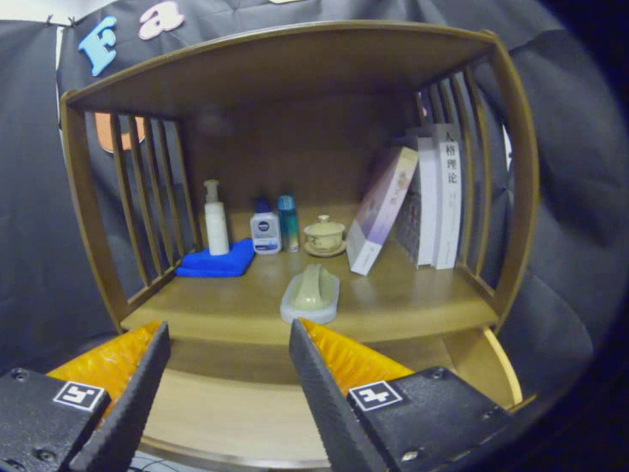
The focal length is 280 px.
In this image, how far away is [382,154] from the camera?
518 millimetres

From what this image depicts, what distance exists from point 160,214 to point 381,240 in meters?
0.400

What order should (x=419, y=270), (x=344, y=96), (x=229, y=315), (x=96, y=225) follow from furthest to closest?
(x=344, y=96)
(x=419, y=270)
(x=229, y=315)
(x=96, y=225)

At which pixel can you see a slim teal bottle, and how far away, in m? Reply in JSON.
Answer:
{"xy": [288, 222], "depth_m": 0.578}

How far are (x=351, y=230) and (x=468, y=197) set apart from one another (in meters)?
0.277

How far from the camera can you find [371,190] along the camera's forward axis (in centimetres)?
53.6

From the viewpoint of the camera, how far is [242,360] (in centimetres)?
40.9

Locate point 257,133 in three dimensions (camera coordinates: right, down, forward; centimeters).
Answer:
(-11.3, -25.1, 54.1)

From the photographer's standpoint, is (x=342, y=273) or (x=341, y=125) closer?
(x=342, y=273)

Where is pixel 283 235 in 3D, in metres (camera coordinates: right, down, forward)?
(-0.066, -0.002, 0.592)

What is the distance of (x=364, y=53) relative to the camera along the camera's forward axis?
0.265 metres

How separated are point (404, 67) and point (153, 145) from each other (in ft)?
1.548

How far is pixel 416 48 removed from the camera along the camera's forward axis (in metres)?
0.240

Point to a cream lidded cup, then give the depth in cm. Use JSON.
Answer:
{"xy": [324, 236], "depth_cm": 53.3}

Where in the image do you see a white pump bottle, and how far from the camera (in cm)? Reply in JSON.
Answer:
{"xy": [216, 222], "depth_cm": 56.0}

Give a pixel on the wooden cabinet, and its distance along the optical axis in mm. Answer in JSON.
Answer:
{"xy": [82, 186], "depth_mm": 251}

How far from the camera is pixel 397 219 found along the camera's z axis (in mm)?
592

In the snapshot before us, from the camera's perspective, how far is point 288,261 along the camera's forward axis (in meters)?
0.546

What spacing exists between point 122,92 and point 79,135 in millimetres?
91

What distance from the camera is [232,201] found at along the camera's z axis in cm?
59.8

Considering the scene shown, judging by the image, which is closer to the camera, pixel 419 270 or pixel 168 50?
pixel 419 270
